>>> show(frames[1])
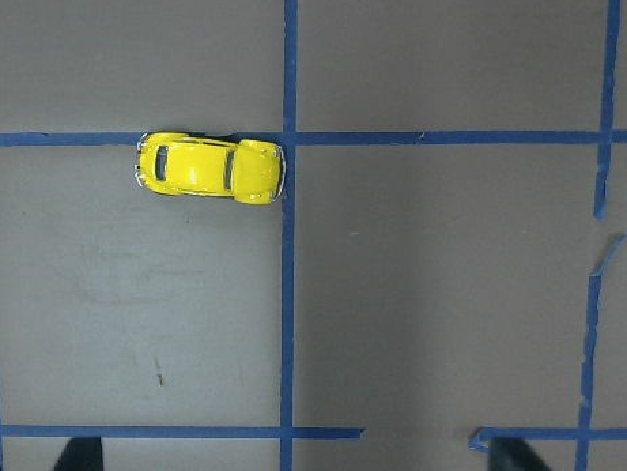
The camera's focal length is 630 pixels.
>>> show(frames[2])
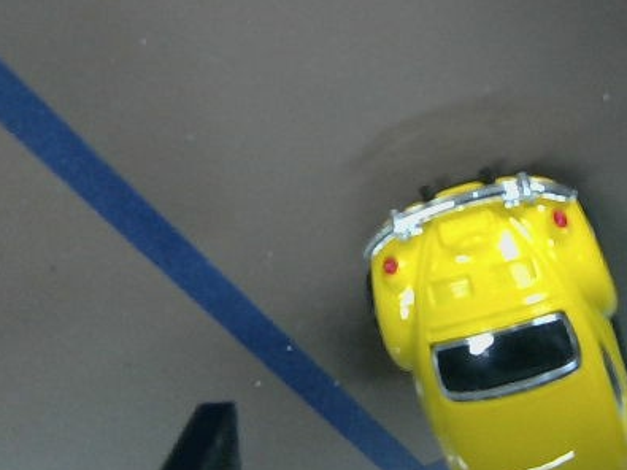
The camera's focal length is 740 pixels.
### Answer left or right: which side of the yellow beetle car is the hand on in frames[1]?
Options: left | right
right

